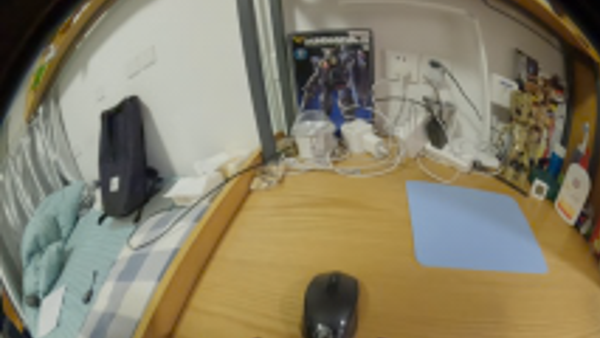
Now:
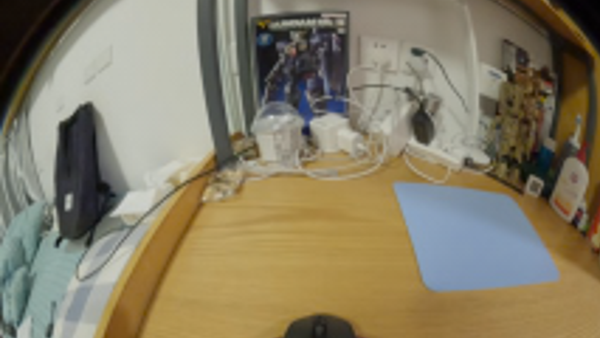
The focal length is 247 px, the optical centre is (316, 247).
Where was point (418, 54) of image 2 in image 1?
[435, 66]
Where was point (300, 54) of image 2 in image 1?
[331, 68]
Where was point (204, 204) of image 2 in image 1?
[252, 191]
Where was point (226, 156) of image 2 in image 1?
[271, 153]
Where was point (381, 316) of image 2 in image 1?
[379, 278]
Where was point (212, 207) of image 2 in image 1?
[259, 193]
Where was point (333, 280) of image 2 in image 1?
[348, 251]
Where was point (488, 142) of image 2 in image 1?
[500, 147]
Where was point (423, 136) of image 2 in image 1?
[437, 142]
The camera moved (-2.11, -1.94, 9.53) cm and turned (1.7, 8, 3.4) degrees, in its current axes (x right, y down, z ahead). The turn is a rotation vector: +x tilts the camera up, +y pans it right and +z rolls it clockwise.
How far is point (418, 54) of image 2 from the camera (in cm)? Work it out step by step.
In image 1: (435, 66)
Lens distortion: too large to triangulate
Estimated depth ≈ 38.6 cm
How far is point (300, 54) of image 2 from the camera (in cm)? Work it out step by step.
In image 1: (331, 68)
Lens distortion: too large to triangulate
Estimated depth ≈ 37.4 cm
